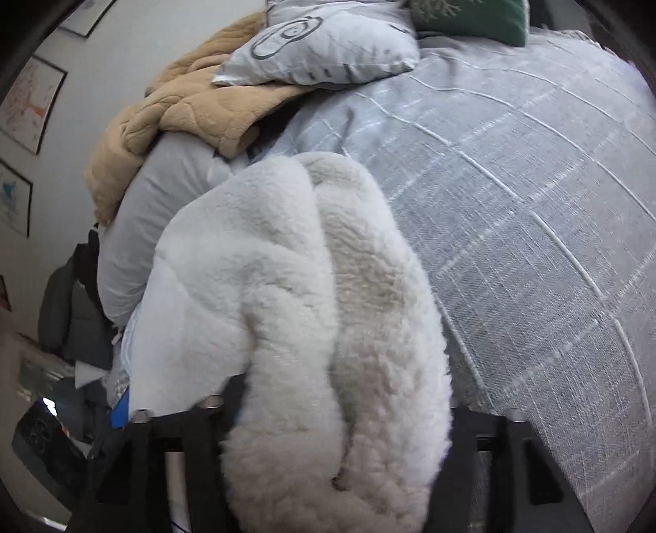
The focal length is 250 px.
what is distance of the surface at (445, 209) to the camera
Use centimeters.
roughly 13.5 centimeters
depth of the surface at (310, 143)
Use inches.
roughly 13.0 inches
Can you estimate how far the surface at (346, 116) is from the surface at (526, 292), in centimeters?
roughly 32.4 centimeters
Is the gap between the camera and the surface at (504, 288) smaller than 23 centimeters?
yes
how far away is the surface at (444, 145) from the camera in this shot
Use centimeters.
roughly 15.0 centimeters
